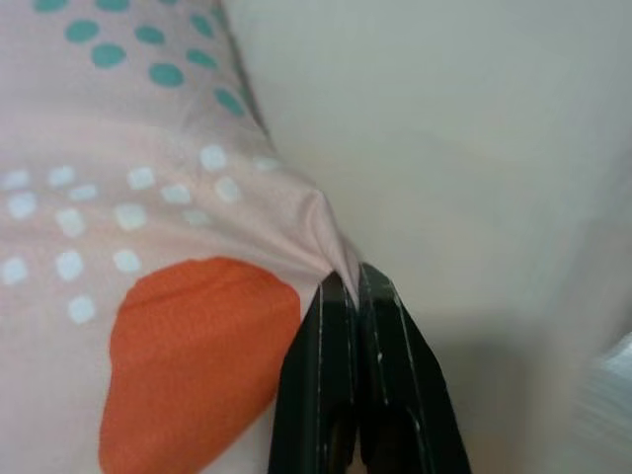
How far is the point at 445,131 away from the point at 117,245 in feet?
0.410

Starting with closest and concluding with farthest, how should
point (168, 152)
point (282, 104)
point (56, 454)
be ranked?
point (56, 454), point (168, 152), point (282, 104)

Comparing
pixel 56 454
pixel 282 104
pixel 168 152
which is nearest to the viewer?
pixel 56 454

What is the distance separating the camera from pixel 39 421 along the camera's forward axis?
94 millimetres

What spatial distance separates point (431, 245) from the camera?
0.491 feet

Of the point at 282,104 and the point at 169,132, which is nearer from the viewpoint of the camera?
the point at 169,132

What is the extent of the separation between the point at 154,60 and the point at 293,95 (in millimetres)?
73

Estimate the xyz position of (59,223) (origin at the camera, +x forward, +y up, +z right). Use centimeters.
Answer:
(11.5, 0.4, -7.3)

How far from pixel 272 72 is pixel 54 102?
0.346ft

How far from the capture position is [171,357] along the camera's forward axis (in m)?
0.096

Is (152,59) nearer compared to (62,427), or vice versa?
(62,427)

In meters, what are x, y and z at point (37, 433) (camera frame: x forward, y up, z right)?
(0.093, -0.045, -0.064)

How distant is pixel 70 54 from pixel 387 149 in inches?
4.75

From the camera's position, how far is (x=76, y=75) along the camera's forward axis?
5.33 inches

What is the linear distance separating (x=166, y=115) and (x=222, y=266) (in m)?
0.055

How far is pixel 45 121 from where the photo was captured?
13.0 cm

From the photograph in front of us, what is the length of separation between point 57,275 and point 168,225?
31mm

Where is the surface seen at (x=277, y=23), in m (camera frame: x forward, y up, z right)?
(0.217, 0.115, -0.021)

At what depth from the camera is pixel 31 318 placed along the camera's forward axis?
0.103 meters

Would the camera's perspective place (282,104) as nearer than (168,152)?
No

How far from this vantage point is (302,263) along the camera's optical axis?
10.9cm

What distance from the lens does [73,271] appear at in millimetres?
108

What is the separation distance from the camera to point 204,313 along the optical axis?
10.1 centimetres
